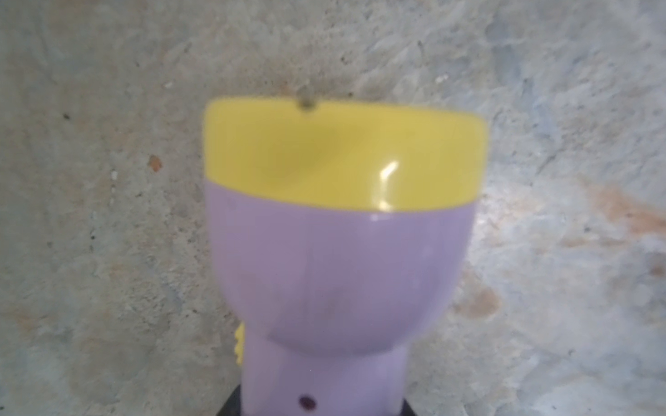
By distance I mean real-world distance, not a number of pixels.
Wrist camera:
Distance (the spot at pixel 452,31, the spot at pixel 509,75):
1.7 cm
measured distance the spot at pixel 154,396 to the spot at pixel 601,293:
14.0 cm
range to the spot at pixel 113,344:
9.2 cm
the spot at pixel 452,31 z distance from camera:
7.4 cm
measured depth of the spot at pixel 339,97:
7.7 cm
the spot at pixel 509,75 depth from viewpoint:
7.7 cm
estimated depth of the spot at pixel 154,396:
9.7 cm
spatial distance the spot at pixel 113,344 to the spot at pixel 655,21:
16.4 cm
